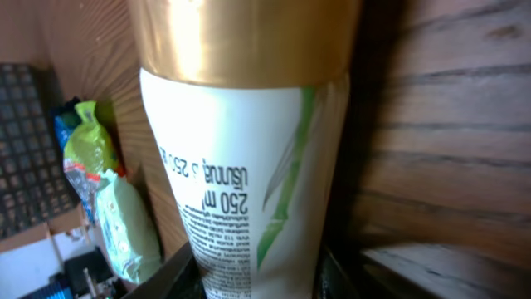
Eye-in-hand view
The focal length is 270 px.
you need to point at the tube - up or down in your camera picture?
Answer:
up
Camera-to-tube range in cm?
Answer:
4.9
